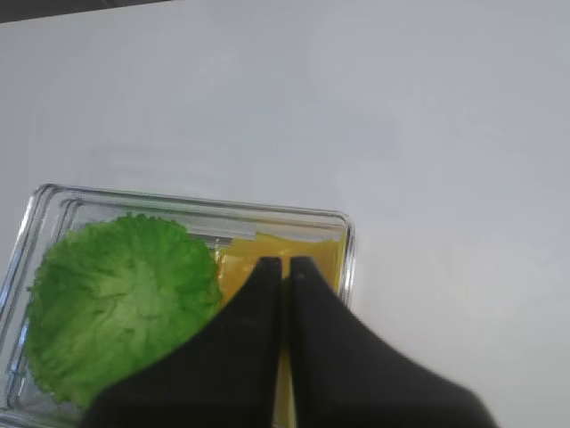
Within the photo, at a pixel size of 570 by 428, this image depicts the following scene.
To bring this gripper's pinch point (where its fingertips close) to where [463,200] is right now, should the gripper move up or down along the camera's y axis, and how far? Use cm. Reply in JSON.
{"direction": "up", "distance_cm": 2.5}

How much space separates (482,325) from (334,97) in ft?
0.591

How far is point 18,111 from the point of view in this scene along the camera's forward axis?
386 millimetres

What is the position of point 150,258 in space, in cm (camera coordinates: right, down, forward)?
(-8.7, 3.7, 27.8)

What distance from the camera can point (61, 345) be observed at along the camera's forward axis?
0.261 meters

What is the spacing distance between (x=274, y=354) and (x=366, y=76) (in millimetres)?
269

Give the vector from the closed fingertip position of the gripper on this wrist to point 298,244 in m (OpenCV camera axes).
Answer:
(0.007, 0.001, 0.134)

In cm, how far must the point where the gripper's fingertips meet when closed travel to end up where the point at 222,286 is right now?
14.5

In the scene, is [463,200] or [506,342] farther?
[463,200]

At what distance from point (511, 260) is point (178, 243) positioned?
0.203 meters

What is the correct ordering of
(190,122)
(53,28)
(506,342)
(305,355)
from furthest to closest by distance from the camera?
(53,28) > (190,122) > (506,342) > (305,355)

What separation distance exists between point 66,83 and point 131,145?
0.323 ft

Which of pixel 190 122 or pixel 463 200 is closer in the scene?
pixel 463 200

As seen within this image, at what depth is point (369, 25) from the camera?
1.097 ft

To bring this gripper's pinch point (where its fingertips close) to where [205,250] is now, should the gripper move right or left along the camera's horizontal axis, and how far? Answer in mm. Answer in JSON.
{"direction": "left", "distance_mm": 50}

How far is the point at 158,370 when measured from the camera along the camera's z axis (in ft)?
0.208

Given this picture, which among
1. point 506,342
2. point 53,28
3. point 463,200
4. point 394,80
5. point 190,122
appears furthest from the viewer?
point 53,28

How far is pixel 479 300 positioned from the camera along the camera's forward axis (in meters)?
0.258

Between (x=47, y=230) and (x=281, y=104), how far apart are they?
181mm

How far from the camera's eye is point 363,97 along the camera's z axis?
0.316m

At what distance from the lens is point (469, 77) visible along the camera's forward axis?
303 mm

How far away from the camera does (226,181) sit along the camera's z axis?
1.043ft

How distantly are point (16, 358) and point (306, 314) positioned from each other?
0.242m

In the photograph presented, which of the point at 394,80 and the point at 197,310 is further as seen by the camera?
the point at 394,80

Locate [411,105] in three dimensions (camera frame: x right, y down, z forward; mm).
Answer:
(87, -66, 305)

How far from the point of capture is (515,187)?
273 mm

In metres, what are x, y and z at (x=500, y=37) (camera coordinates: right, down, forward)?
(0.150, -0.114, 0.307)
